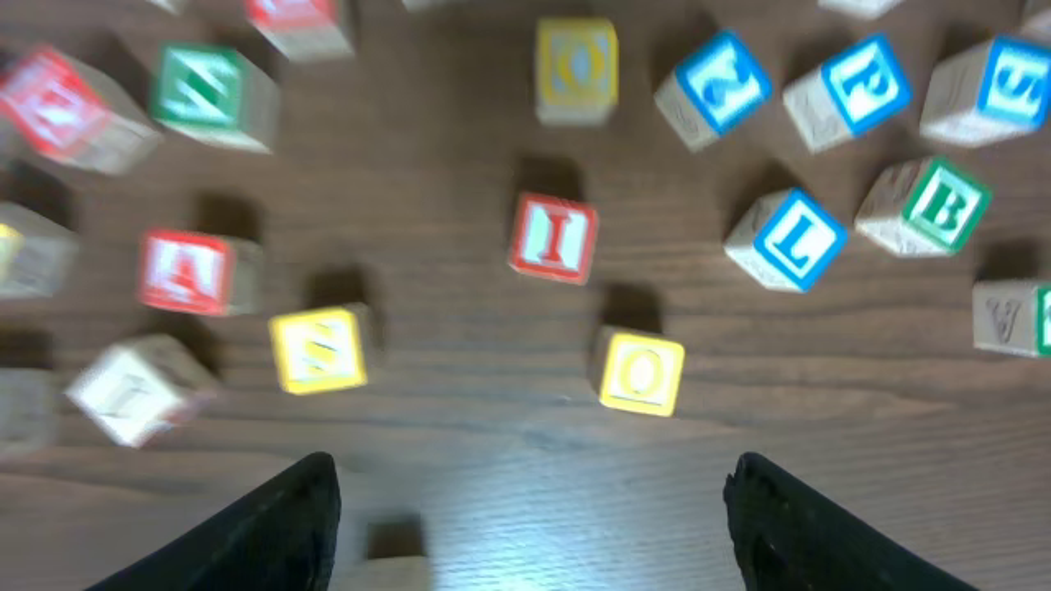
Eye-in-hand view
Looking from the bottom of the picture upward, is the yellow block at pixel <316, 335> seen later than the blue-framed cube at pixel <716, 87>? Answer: no
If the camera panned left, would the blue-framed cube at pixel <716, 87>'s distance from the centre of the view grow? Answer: yes
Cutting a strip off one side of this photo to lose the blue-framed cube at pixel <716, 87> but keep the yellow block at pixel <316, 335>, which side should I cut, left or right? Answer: right
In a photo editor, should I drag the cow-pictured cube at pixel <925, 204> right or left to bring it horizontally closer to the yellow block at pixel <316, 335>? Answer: left
